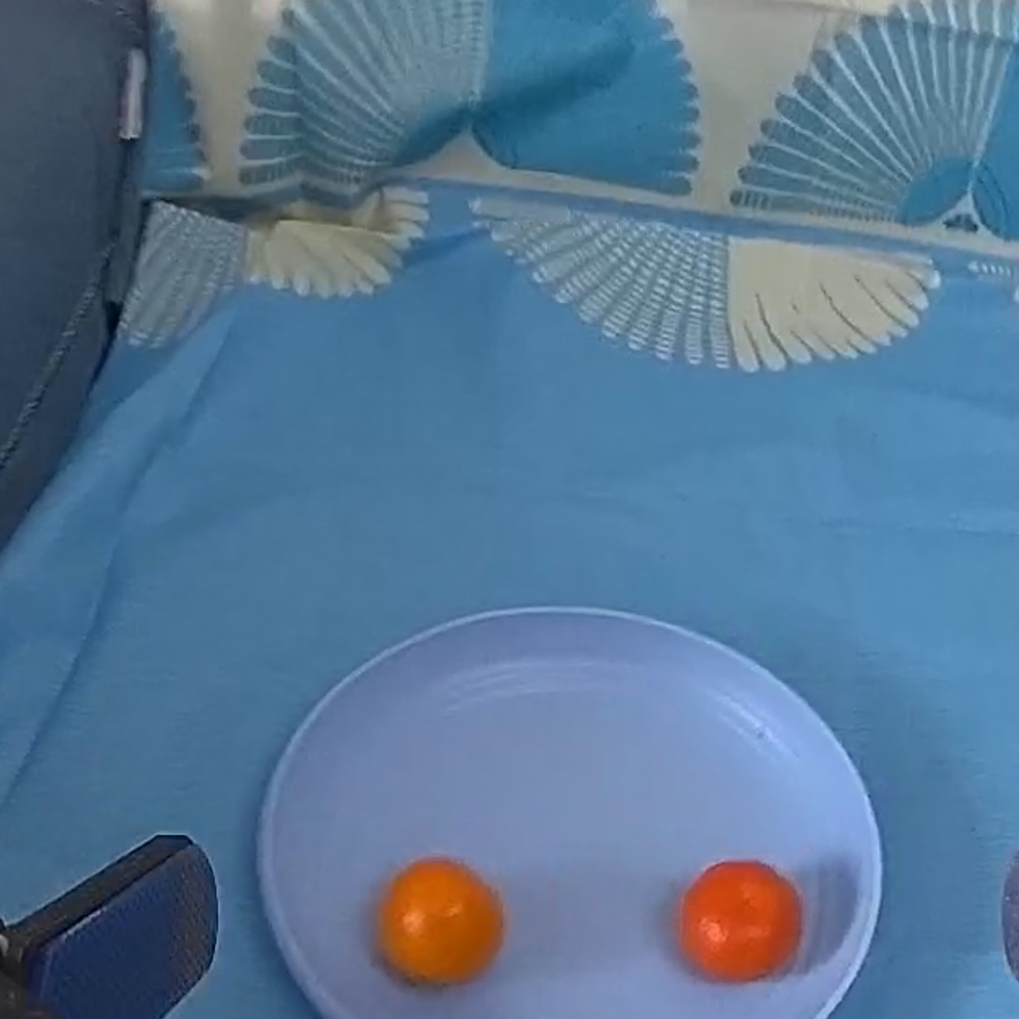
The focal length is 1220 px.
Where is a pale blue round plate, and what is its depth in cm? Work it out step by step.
Pixel: (572, 723)
Endpoints: (256, 866), (883, 866)
Apparent size = 883 - 256 = 627 px
Real size: about 19.6 cm
Distance from the camera = focal length * real size / apparent size = 1220 * 19.6 / 627 = 38.1 cm
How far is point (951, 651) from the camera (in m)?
0.47
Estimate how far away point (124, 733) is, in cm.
40.3
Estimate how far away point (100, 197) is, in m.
0.56
